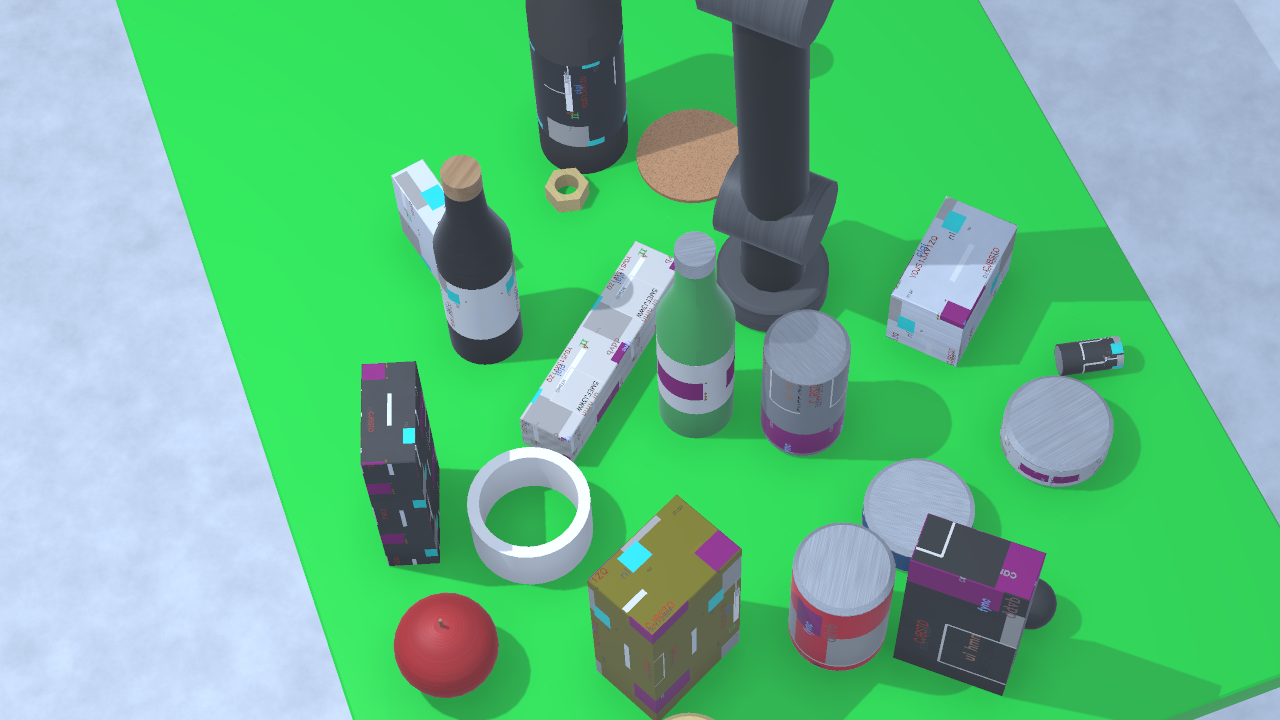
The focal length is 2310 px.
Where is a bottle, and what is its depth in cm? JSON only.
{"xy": [695, 343], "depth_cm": 171.4}
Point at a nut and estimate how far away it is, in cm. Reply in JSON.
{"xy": [567, 199], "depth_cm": 193.5}
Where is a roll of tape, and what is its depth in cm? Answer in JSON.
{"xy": [524, 474], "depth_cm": 180.2}
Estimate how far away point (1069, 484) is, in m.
1.801
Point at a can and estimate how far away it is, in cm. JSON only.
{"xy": [911, 501], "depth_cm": 176.6}
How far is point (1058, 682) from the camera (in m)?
1.727
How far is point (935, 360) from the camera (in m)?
1.868
